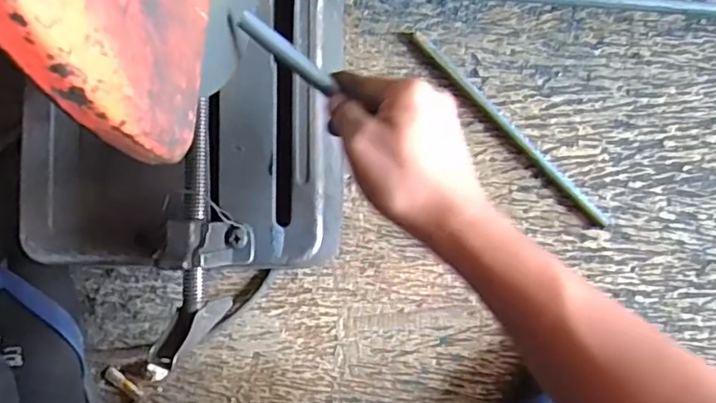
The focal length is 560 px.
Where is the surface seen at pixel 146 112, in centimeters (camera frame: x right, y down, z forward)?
(-7.6, -3.2, 21.4)

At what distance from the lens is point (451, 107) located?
0.33 meters

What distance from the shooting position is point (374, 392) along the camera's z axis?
1.712 ft

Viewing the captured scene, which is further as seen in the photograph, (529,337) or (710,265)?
(710,265)

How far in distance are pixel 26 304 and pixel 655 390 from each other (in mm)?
499

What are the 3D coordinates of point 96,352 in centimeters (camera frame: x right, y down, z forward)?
(-24.2, 14.2, 54.5)

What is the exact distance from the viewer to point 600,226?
1.646ft

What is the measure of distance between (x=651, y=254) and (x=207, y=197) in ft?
1.30

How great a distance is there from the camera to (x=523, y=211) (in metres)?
0.52

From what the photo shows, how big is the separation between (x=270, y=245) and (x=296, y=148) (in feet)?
0.27

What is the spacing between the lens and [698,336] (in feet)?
1.61

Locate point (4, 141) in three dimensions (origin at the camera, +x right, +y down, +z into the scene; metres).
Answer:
(-0.326, -0.055, 0.555)

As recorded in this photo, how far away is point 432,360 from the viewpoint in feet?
1.70

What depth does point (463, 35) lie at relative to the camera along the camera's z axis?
528mm

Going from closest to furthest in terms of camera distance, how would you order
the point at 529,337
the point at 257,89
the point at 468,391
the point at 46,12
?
the point at 46,12 < the point at 529,337 < the point at 257,89 < the point at 468,391

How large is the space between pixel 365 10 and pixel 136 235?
28.9cm

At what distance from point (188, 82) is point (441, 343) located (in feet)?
1.19

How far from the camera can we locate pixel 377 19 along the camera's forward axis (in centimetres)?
53.7

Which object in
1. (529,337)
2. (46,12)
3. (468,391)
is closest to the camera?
(46,12)

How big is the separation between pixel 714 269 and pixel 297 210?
0.38 meters

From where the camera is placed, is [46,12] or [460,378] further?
[460,378]

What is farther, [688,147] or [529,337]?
[688,147]

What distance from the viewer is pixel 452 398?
1.687ft
